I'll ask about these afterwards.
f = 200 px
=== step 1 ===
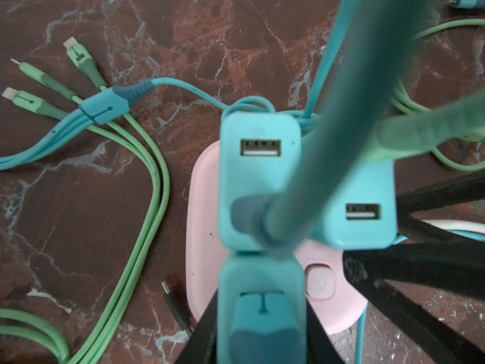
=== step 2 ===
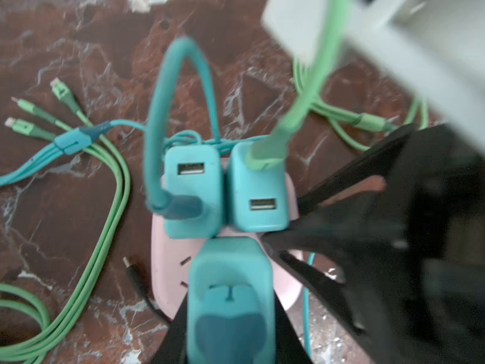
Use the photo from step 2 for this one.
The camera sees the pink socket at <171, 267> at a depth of 5 inches.
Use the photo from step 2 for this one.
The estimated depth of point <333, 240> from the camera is 3 inches.
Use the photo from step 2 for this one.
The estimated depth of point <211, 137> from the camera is 7 inches.
